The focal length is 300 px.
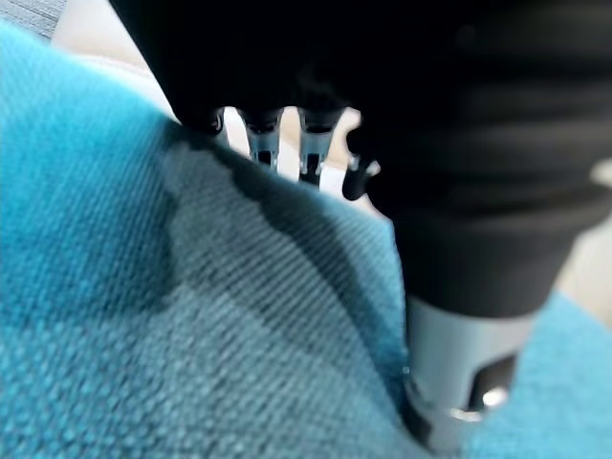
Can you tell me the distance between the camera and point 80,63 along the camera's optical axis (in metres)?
0.107

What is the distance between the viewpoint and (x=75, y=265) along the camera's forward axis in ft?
0.247

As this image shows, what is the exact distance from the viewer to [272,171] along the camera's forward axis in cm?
12.0

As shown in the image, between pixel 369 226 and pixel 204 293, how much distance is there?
63 millimetres

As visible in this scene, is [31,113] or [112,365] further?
[31,113]

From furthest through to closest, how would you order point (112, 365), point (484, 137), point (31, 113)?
point (31, 113), point (112, 365), point (484, 137)

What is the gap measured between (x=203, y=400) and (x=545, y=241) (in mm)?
72

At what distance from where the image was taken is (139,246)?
8.4 cm

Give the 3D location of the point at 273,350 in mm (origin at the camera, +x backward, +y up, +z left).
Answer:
(-77, -26, 10)

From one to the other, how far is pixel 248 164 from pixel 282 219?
0.029 metres

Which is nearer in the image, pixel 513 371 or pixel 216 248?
pixel 513 371

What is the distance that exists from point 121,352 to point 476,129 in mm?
81

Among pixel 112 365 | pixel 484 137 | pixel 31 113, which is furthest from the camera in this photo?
pixel 31 113

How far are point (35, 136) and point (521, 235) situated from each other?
122 millimetres

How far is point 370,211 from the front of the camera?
122 mm

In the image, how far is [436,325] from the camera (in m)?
0.060

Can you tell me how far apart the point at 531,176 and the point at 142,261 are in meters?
0.088

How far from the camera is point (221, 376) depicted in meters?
0.069

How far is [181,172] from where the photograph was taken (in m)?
0.103

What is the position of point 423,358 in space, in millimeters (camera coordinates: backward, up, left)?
(-67, -25, -25)

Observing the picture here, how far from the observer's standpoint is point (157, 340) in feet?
0.230

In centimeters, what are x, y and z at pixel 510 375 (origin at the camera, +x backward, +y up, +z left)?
(-6.3, -2.7, -4.2)

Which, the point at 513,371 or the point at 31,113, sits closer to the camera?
the point at 513,371
